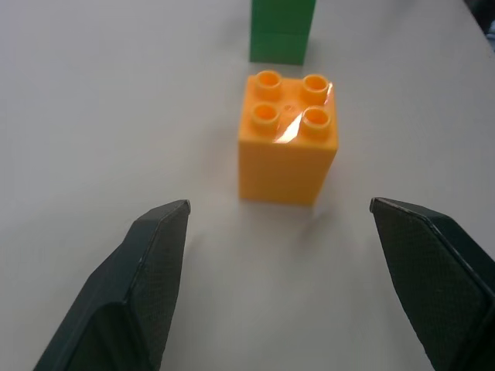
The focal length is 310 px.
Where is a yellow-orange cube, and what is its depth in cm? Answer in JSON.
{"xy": [288, 131], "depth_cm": 10.1}
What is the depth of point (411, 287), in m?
0.076
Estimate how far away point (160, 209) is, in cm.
8.8
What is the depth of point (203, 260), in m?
0.107
